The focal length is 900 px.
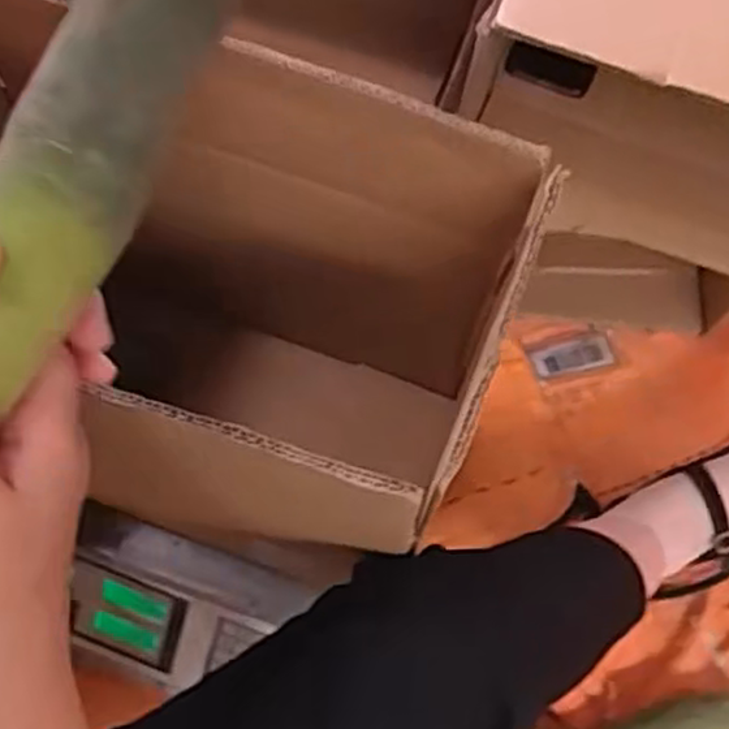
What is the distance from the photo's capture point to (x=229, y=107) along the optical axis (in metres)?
0.500

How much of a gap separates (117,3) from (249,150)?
0.244 metres

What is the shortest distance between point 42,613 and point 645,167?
670 mm

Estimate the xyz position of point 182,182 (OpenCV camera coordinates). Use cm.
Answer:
(-12.0, -12.0, 59.2)

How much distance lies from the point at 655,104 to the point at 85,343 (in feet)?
2.072

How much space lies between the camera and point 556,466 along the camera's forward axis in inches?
33.45

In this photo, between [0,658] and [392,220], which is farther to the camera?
[392,220]

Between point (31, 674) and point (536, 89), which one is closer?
point (31, 674)

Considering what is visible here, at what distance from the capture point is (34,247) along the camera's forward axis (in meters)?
0.292

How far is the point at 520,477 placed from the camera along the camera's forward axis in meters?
0.843

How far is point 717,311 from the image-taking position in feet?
3.069

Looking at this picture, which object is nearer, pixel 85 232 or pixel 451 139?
pixel 85 232

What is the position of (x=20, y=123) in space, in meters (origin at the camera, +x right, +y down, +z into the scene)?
(-0.114, -0.080, 0.297)

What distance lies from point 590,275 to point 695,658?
396 millimetres

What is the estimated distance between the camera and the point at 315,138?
49.7 centimetres

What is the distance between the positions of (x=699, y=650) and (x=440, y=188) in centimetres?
53.9

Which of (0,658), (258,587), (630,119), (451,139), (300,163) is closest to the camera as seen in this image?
(0,658)

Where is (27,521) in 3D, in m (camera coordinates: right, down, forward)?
(-0.107, 0.050, 0.285)

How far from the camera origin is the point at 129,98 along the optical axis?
30.0 centimetres

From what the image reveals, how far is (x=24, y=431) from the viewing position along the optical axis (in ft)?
0.984

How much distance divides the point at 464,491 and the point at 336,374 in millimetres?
176

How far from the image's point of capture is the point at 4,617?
27.9cm

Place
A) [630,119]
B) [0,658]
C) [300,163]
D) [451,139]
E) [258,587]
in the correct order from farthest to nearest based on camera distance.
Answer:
[630,119] → [258,587] → [300,163] → [451,139] → [0,658]
